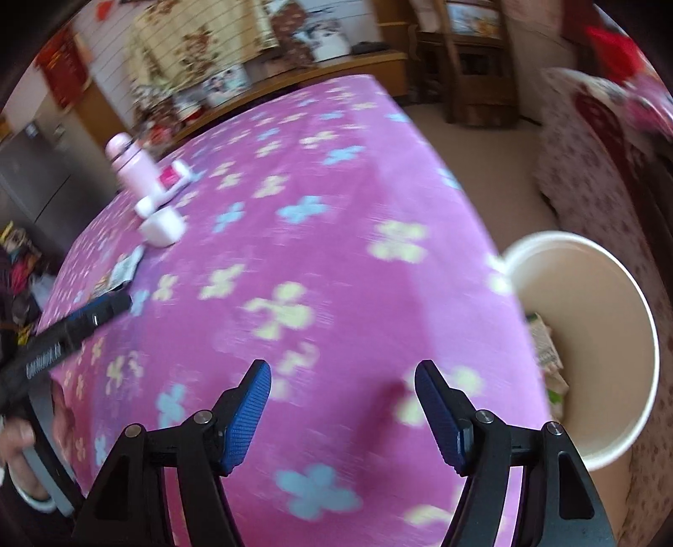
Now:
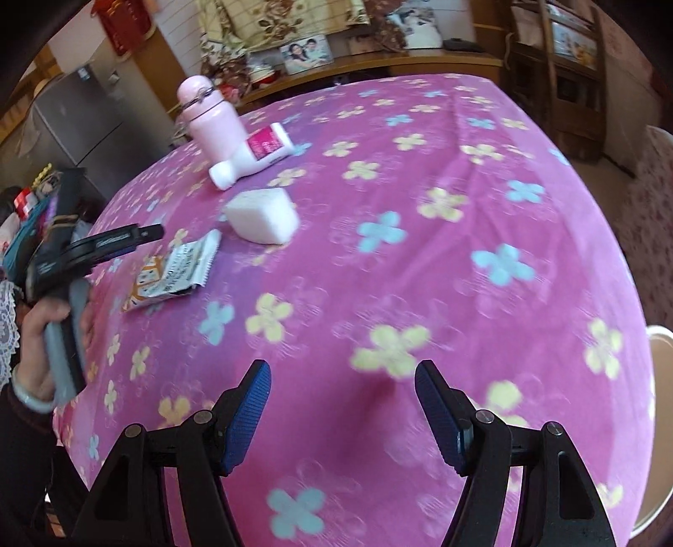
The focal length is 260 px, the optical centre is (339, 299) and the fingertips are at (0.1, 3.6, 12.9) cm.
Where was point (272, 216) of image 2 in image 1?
[163, 225]
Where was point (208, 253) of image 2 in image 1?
[134, 261]
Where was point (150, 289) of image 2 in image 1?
[100, 293]
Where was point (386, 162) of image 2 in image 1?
[248, 170]
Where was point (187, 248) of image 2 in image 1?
[123, 263]
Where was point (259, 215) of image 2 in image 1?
[154, 227]
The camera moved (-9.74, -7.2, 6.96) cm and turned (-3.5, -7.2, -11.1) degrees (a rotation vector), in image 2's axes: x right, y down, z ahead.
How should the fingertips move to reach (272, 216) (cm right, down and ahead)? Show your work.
Match in image 1: (163, 225)
Lens distortion: too large to triangulate
Depth ≈ 19.2 cm
Right of the camera ≈ -5.2 cm
Down from the camera ≈ -6.5 cm
Offset = (right, down, depth) − fingertips = (-5.2, -6.5, 19.2) − (0.1, 3.6, 12.9) = (-5.3, -10.1, 6.3) cm
Between the fingers? no
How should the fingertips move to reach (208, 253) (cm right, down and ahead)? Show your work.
Match in image 1: (134, 261)
Lens distortion: too large to triangulate
Depth ≈ 22.0 cm
Right of the camera ≈ -12.3 cm
Down from the camera ≈ -4.3 cm
Offset = (right, down, depth) − fingertips = (-12.3, -4.3, 22.0) − (0.1, 3.6, 12.9) = (-12.4, -7.9, 9.1) cm
Between the fingers? no
